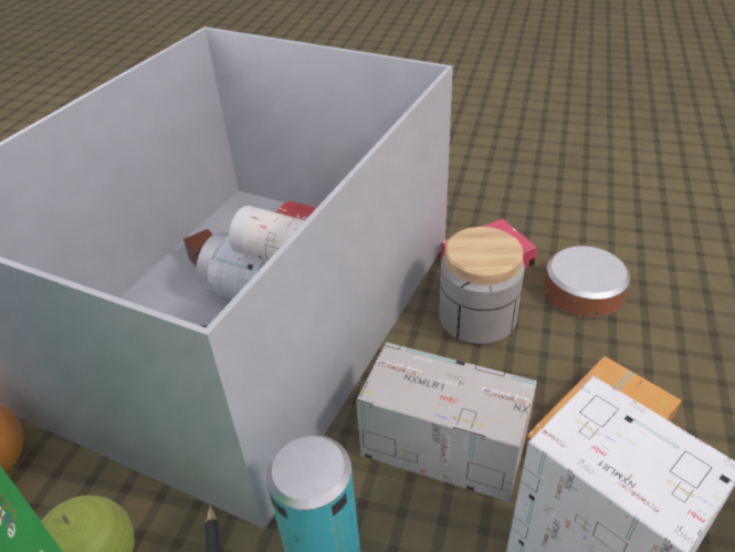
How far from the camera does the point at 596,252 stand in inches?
27.73

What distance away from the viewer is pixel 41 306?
0.448m

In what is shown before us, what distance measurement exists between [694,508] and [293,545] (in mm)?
242

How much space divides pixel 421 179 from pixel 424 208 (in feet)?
0.138

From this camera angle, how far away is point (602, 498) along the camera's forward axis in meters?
0.339

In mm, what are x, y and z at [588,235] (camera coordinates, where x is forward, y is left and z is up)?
(785, -268, 50)

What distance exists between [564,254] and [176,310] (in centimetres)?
42.5

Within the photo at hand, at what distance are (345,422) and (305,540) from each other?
185mm

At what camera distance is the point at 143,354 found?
42.5 centimetres

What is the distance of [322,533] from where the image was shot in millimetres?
408

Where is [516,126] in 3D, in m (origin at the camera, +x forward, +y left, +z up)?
(0.996, -0.229, 0.228)

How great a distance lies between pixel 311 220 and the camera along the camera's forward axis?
0.455m

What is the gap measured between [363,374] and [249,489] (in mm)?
183

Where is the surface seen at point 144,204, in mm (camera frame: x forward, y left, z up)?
(729, 247, 79)

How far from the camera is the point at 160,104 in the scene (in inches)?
28.08

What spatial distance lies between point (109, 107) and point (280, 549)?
445 millimetres

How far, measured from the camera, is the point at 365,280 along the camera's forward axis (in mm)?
577

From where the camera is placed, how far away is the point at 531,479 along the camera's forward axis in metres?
0.381
